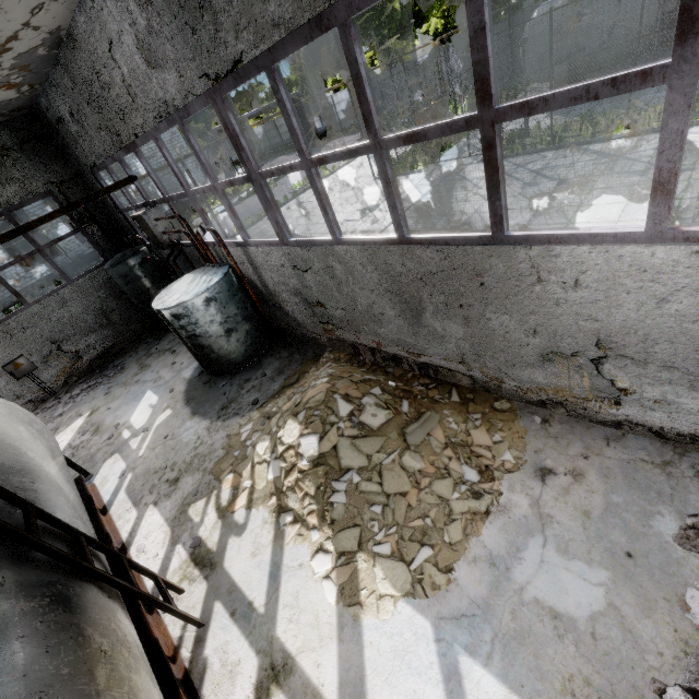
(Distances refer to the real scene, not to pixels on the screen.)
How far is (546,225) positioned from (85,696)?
11.1 metres

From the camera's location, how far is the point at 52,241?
432 inches

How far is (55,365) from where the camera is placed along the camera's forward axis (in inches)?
456

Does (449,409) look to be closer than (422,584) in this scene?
No

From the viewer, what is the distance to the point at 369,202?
16078 millimetres

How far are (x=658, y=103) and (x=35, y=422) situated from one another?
793 inches

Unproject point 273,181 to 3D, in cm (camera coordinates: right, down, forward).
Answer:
(-613, -1353, 2820)

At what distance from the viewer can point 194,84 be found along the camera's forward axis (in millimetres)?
5180

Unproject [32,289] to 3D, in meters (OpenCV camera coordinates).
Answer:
(-22.65, -4.25, 24.95)

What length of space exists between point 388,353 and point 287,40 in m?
4.73

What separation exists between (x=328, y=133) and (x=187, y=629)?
162ft

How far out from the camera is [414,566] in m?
4.11

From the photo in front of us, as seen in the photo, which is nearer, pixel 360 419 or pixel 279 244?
pixel 360 419

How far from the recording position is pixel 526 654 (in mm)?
3250

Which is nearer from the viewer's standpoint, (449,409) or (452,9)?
(449,409)

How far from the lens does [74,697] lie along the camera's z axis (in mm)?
2117

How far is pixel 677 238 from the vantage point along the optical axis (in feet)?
9.41

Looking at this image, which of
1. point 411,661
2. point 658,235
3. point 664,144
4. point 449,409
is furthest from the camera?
point 449,409

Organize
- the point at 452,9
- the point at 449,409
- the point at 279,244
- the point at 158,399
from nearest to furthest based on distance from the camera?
1. the point at 449,409
2. the point at 279,244
3. the point at 158,399
4. the point at 452,9

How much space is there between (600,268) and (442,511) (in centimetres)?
329

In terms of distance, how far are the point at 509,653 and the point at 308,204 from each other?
2040 cm

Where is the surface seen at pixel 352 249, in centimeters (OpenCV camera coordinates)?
(4, -154, 540)

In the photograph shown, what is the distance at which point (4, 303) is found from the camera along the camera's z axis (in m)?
24.1
